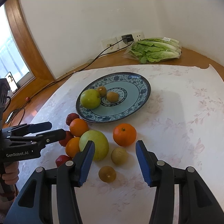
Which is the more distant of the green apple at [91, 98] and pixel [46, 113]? pixel [46, 113]
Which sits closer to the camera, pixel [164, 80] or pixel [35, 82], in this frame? pixel [164, 80]
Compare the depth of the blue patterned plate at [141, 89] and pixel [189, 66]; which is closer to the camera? the blue patterned plate at [141, 89]
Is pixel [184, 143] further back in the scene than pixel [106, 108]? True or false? false
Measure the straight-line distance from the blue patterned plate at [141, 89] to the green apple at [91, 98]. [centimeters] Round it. roughly 11 centimeters
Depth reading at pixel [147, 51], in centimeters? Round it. roughly 34 centimeters
